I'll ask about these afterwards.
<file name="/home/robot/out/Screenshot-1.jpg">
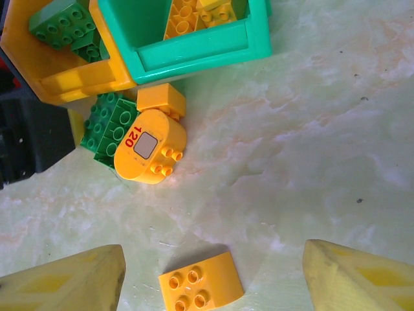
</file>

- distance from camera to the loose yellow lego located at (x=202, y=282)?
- 6.9 inches.
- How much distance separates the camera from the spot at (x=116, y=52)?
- 8.3 inches.
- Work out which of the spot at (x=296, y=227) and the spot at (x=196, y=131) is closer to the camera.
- The spot at (x=296, y=227).
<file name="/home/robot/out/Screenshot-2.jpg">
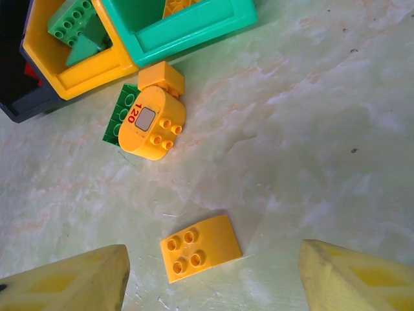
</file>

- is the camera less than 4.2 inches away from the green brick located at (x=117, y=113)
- No.
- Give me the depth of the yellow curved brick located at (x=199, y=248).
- 6.9 inches.
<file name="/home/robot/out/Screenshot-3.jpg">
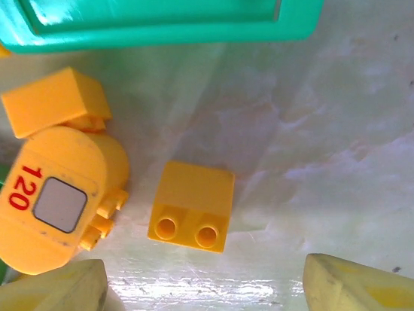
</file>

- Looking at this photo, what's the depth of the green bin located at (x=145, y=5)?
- 4.1 inches.
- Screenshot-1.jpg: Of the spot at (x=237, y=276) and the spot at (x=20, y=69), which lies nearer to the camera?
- The spot at (x=237, y=276).
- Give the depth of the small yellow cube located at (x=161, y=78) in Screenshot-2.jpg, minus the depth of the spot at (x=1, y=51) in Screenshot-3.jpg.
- 4.2 inches.
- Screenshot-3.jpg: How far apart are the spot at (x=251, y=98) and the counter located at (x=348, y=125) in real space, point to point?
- 1.9 inches.
